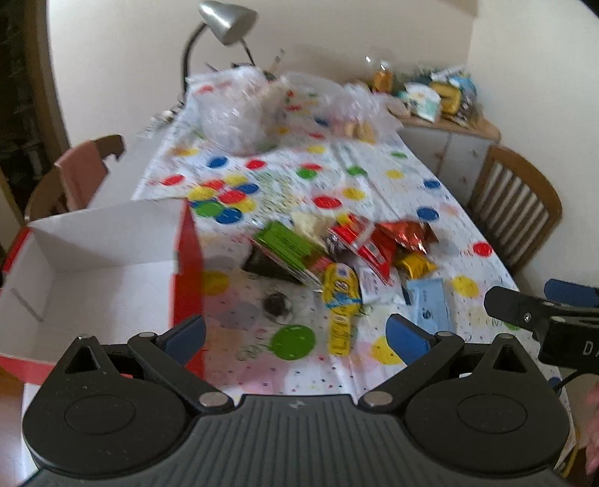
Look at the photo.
- Picture-wise, does getting the desk lamp to the yellow packet near [416, 264] require moving it down or up?
- Down.
- If someone slid the desk lamp over to the green packet near [296, 254], would it travel up or down in the frame?
- Down.
- Which way does the green packet near [296, 254] need to move relative to the camera to reach the desk lamp, farther or closer?
- Farther.
- To place the desk lamp at the red-and-white box near [115, 272], which direction across the image would it travel, left or right?
- Left.
- quick one: does the green packet near [296, 254] move right or left to get to the yellow packet near [416, 264]?
- Right.
- Does the green packet near [296, 254] measure under 3 cm across? Yes or no?
- No.
- If you start at the desk lamp and move toward the red-and-white box near [115, 272] in the picture, do you go down or up?
- Down.
- Can you tell whether the red-and-white box near [115, 272] is farther from the camera or closer to it than the desk lamp?
- Closer.
